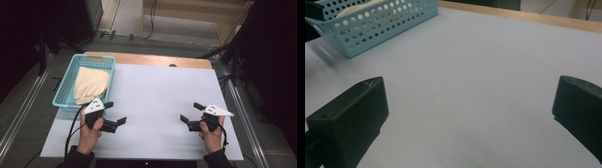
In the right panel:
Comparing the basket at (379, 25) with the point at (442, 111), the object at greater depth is the basket at (379, 25).
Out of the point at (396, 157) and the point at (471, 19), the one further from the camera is the point at (471, 19).
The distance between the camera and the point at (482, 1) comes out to 145.0 centimetres.
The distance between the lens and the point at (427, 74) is 28.7 centimetres.
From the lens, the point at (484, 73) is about 26.9 centimetres away.
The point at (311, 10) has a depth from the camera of 27.0 centimetres.
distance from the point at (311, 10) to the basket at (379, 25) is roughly 12.6 centimetres
